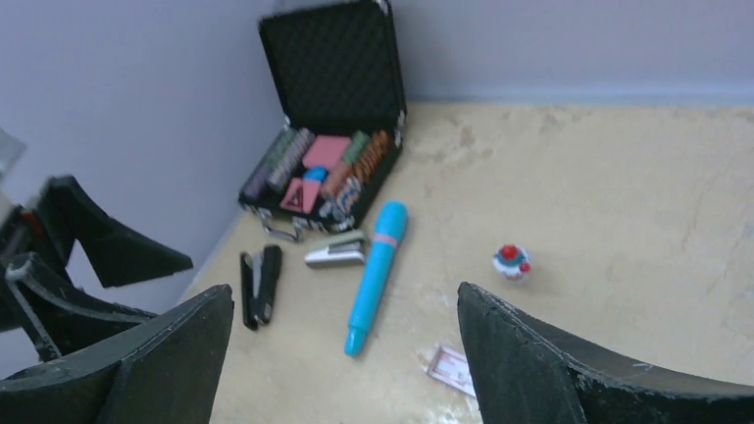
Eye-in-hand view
[request] Planning a pinch grasp: is the black stapler narrower than the 3 centimetres finger gap?
[reply] No.
[request] Of the black stapler and the chip case, which one is farther from the camera?
[reply] Farther: the chip case
